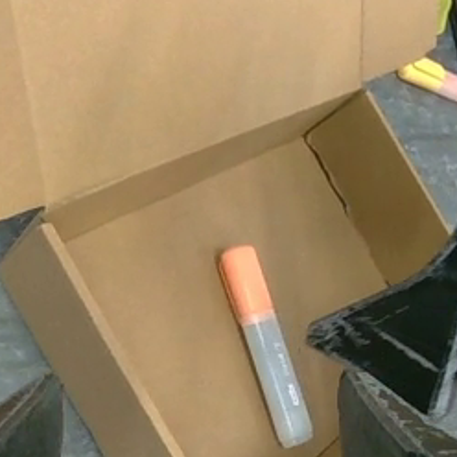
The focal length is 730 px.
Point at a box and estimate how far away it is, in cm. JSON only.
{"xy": [150, 32], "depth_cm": 31.8}
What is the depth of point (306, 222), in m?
0.483
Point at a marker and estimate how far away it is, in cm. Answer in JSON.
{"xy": [240, 266], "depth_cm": 41.4}
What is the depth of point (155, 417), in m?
0.303
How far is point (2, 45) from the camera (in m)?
0.262
